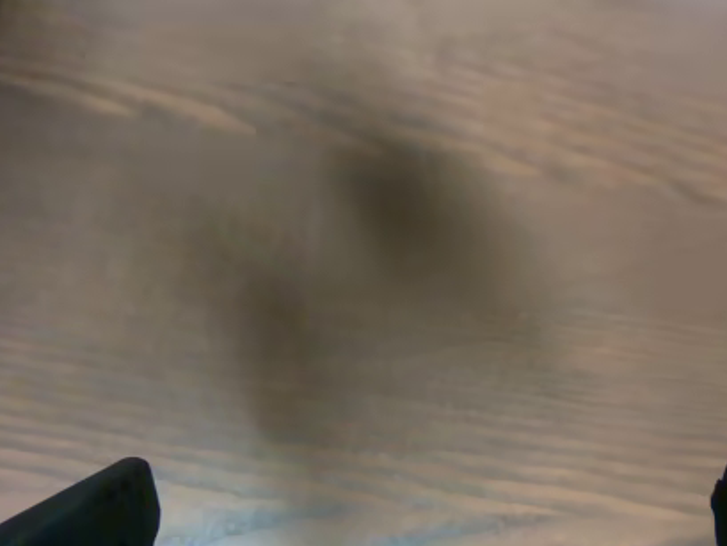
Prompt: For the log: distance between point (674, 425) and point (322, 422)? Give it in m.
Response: Approx. 0.181 m

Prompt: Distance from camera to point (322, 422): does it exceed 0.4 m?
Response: No

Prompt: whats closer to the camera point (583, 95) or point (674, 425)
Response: Point (674, 425)

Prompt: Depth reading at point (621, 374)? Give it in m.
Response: Approx. 0.288 m

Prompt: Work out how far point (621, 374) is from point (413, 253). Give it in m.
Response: Approx. 0.126 m

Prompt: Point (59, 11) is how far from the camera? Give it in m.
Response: Approx. 0.322 m

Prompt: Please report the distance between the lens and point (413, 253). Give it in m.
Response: Approx. 0.298 m

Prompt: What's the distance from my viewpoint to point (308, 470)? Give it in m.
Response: Approx. 0.261 m

